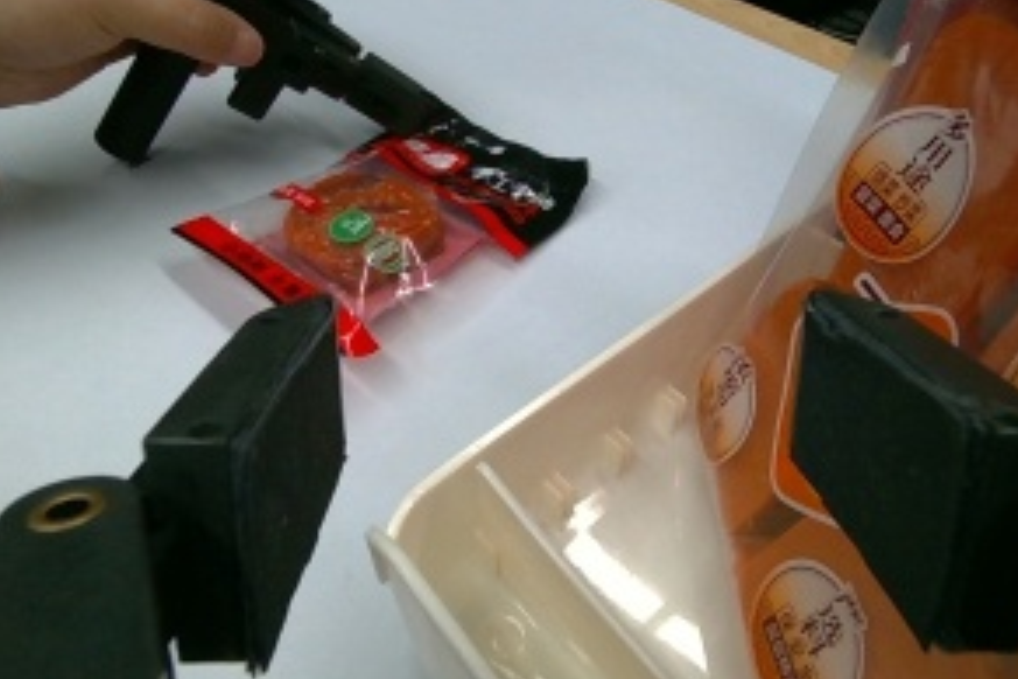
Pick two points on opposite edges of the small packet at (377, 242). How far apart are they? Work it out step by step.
Physical size ≈ 14.6 cm
Edge pixels: (264, 293), (571, 158)
Size in pixels = √((571 - 264)² + (293 - 158)²) = 335 px
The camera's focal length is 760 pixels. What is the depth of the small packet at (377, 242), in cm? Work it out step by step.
Distance from the camera = focal length × physical size / size in pixels = 760 × 14.6 / 335 = 33.1 cm
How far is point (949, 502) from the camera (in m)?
0.07
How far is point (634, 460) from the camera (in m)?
0.24
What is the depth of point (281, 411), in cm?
7.4
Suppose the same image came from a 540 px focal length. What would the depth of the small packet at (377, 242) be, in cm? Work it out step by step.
Distance from the camera = focal length × physical size / size in pixels = 540 × 14.6 / 335 = 23.5 cm
